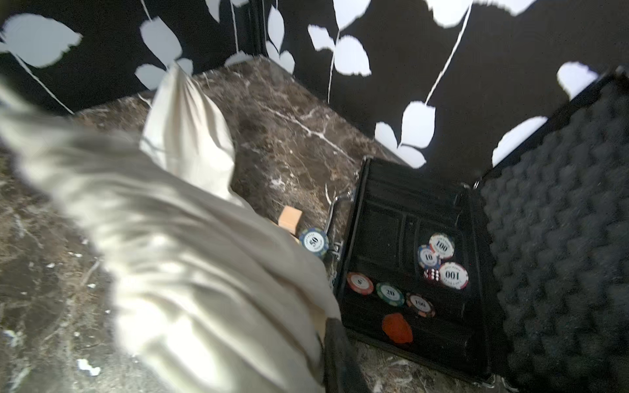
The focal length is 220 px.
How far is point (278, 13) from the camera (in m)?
0.585
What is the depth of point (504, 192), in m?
0.352
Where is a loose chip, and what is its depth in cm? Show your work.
Location: (314, 240)
Endpoints: (303, 231), (328, 249)
Size in pixels = √((328 − 303)² + (249 − 231)²) = 31 px
True size ≈ 4.0 cm
Depth = focal length × true size ÷ size in pixels = 220 × 4.0 ÷ 31 = 28.4 cm
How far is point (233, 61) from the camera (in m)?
0.677
